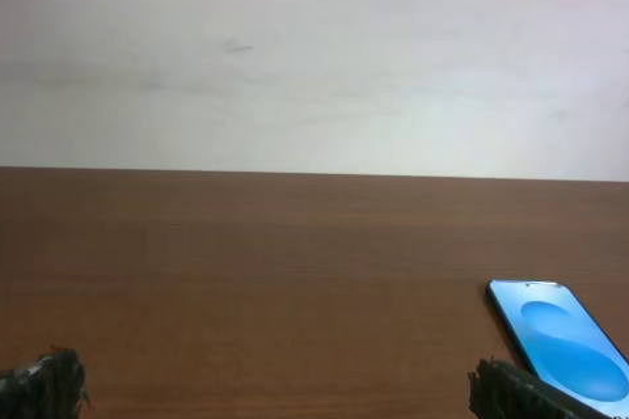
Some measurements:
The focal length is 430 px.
### Which way, and how far, should the hand shift sideways to be centered on the phone? Reply in plain English.
0.216 m to the right to line up with the phone.

### Tell me whether the jaws would still fall short of the phone once pushed 0.08 m along their axis. True or false?
true

